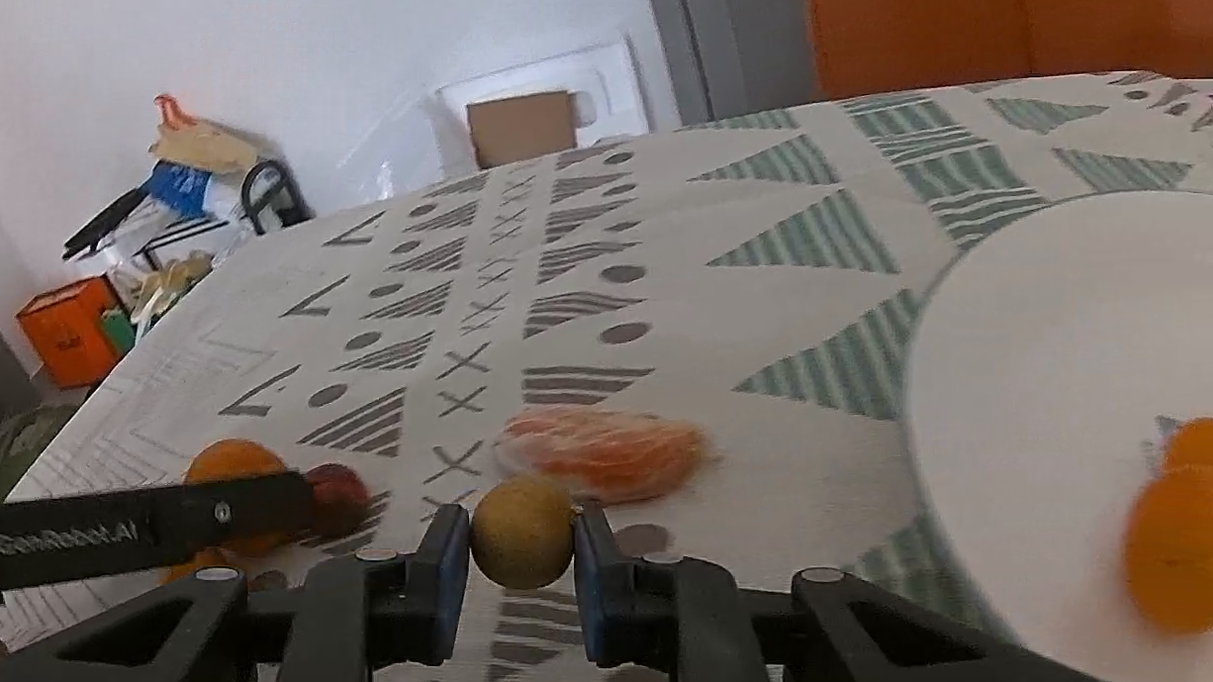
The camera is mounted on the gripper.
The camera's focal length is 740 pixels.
Would a robot that picked up the orange fruit located at (249, 454) and carried it to the yellowish fruit located at (524, 517) need to move it farther from the camera or closer to the camera?
A. closer B. farther
=> A
To head to the orange fruit located at (249, 454), should the white plate located at (1118, 312) move down or up in the image?
A. up B. down
=> B
compared to the white plate located at (1118, 312), is the yellowish fruit located at (524, 517) farther from or closer to the camera?
A. closer B. farther
=> A
To end up at the orange fruit located at (249, 454), should the white plate located at (1118, 312) be nudged left or right?
A. left B. right
=> A
